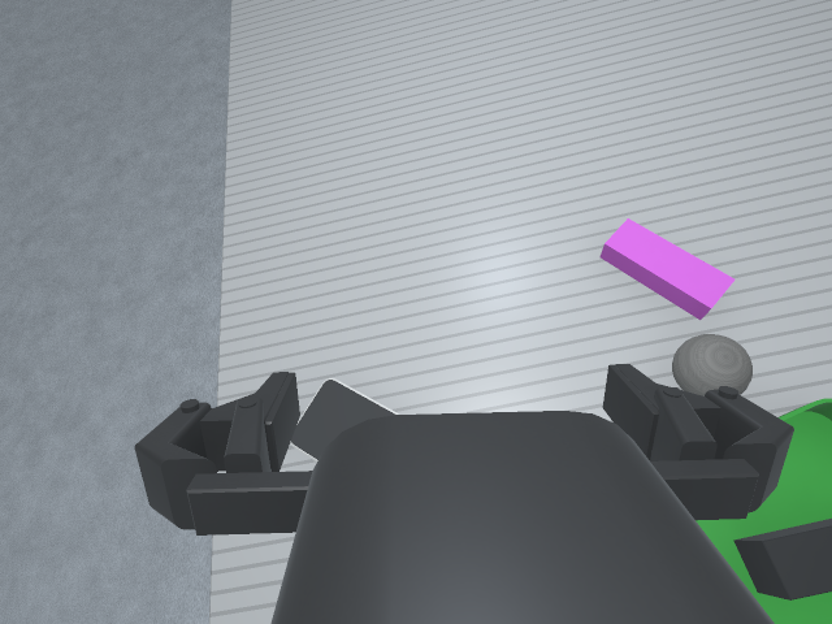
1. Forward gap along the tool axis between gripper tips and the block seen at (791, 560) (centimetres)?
9.8 cm in the pointing direction.
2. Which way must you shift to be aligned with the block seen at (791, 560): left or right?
I'd say right.
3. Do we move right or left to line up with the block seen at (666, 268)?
Right, I think.
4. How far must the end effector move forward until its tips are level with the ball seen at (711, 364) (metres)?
It's 0.193 m.
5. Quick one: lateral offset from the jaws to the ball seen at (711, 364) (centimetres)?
About 22.4 cm right.
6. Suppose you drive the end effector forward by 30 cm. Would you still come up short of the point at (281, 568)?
no
